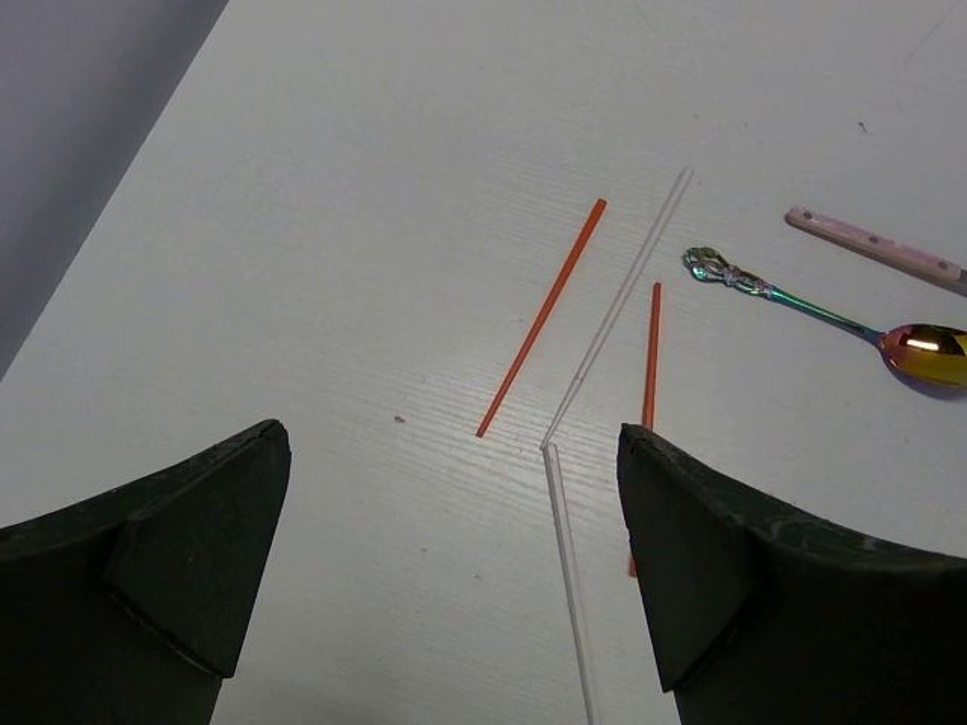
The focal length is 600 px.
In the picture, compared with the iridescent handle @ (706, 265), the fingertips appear lower.
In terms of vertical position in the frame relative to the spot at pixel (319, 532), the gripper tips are further up.
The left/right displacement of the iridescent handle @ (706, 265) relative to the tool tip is 16.3 cm right.
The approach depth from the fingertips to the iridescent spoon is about 15.6 cm.
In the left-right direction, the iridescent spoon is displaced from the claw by 28.5 cm right.
